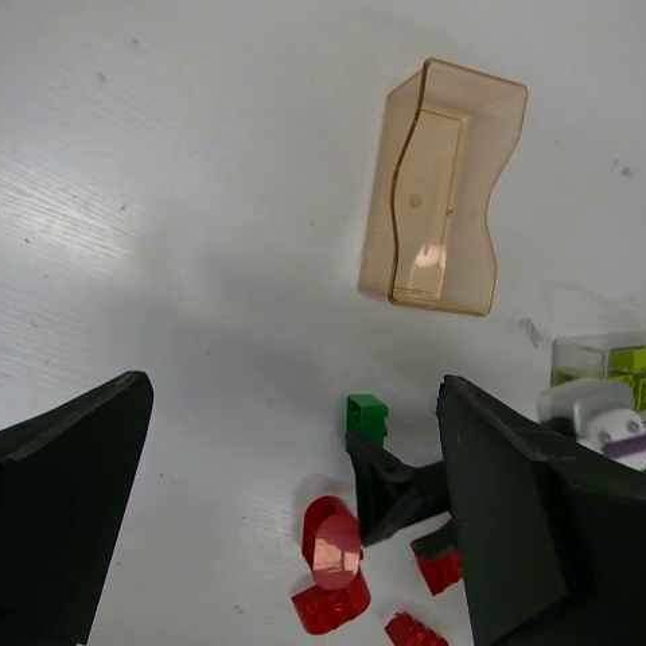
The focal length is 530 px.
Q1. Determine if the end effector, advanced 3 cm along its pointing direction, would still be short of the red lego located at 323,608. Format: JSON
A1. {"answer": false}

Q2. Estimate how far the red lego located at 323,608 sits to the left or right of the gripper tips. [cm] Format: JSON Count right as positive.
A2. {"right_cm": 1.9}

